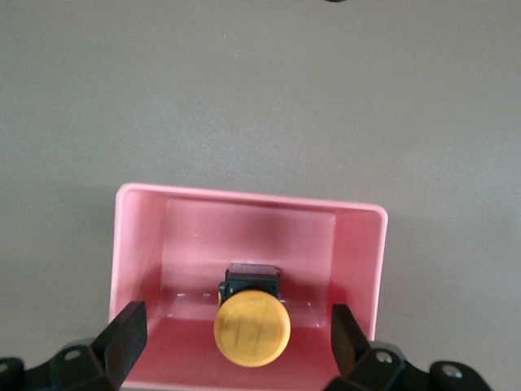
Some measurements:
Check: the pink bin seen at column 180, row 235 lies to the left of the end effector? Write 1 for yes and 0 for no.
1
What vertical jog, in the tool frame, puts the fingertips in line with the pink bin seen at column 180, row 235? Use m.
0.022 meters up
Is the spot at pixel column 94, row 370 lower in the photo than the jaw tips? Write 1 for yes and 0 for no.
1
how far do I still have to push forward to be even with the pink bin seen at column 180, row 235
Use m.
0.076 meters
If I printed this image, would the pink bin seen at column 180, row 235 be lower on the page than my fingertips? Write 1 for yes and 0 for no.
0
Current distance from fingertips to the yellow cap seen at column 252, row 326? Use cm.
1.1 centimeters
